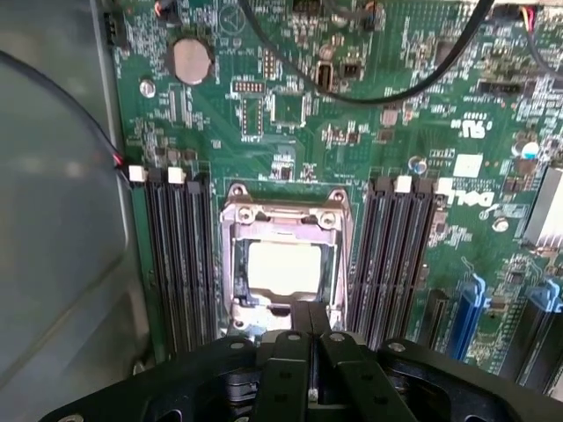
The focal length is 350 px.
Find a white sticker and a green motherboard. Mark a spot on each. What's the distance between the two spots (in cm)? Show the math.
White sticker: at (468, 163), depth ≈ 18.4 cm
Green motherboard: at (247, 125), depth ≈ 18.4 cm
Offset in the image plane ≈ 12.0 cm
Depth offset = 18.4 − 18.4 = 0.0 cm
Straight-line distance = √(offset in the image plane² + depth offset²) = √(12.0² + 0.0²) = 12.0 cm
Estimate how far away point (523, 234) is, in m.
0.20
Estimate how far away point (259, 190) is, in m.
0.20
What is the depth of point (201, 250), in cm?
21.3
